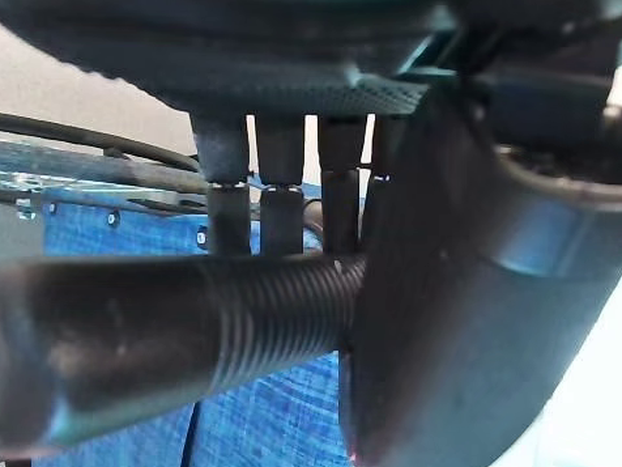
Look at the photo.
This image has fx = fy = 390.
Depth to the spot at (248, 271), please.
73 mm
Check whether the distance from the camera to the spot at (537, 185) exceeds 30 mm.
yes
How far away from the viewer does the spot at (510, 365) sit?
56 mm
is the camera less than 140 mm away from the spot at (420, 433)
yes
